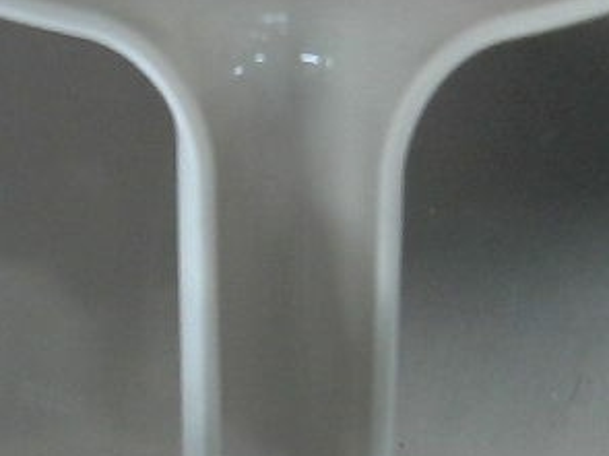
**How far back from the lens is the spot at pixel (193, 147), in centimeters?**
Maybe 14.2cm.

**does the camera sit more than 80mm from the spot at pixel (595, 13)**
yes

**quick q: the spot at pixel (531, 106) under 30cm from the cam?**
yes

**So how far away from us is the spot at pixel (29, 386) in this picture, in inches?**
Somewhere near 8.3in.

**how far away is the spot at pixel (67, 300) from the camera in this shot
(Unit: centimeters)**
20.5cm from the camera.

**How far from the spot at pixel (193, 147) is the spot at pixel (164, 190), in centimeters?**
6.0cm

